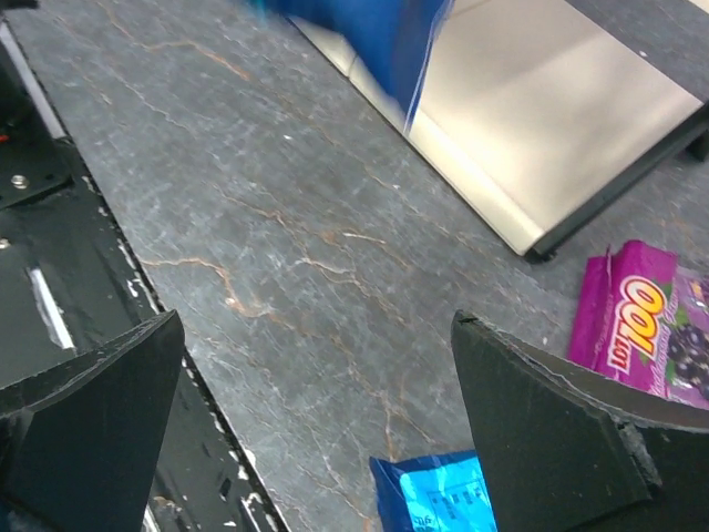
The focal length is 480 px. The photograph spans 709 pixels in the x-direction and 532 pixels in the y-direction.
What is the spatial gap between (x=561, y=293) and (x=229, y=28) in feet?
1.307

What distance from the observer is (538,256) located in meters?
0.380

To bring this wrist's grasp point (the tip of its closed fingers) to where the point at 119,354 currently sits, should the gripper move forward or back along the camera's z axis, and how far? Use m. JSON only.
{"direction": "back", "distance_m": 0.048}

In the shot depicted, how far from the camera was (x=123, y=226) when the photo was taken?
0.362 m

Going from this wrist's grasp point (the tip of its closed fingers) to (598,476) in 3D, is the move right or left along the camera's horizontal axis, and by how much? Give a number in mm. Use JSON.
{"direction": "right", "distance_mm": 49}

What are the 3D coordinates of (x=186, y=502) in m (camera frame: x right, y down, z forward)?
(-0.102, 0.145, 0.284)

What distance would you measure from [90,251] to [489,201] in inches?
12.27

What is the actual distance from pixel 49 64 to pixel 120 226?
0.652 ft

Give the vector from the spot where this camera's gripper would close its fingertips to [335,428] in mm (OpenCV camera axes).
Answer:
(-1, 90, 168)

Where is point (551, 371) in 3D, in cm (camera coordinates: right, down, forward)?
(3.9, 2.1, 9.7)

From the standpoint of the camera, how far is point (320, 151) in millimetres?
418

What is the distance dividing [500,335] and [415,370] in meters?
0.228

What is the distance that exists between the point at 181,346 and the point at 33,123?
35.3 cm

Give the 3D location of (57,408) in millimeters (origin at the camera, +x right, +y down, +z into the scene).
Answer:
(-49, 24, 75)

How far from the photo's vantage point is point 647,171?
13.59 inches

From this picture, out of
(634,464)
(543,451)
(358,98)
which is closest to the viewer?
(634,464)

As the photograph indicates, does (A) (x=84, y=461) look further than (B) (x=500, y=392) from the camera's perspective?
No

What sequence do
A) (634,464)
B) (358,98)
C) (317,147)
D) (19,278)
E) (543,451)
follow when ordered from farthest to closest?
(358,98)
(317,147)
(19,278)
(543,451)
(634,464)

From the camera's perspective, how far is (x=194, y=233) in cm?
36.8

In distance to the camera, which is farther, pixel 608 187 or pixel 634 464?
pixel 608 187

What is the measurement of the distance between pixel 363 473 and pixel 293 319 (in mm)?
114

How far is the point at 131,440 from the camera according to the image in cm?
10.5

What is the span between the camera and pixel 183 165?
394 millimetres

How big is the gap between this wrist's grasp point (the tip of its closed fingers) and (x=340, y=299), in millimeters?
210

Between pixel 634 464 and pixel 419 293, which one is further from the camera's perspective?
pixel 419 293

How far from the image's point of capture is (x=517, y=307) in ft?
1.227

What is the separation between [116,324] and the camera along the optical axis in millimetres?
326
